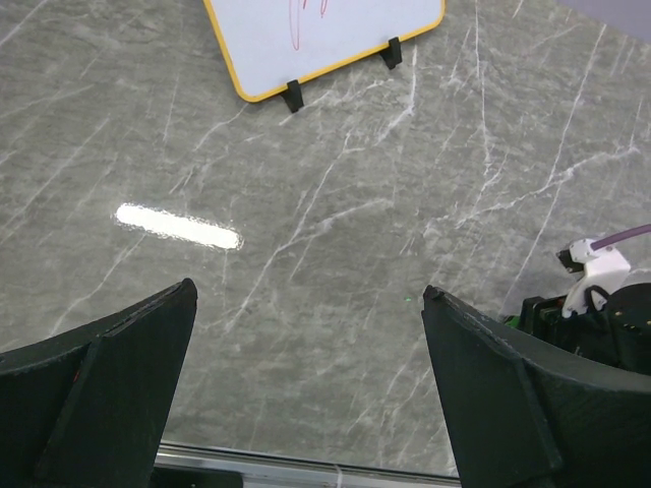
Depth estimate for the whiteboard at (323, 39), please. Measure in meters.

I'd estimate 0.453 meters.

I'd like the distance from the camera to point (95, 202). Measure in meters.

Roughly 0.412 meters.

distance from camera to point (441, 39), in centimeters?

Point (441, 39) sits about 55.1 centimeters away.

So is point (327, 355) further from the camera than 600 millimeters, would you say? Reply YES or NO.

NO

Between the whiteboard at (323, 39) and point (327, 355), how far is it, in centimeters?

Just about 36.2 centimeters.

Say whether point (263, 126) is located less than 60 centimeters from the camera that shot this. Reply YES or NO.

YES

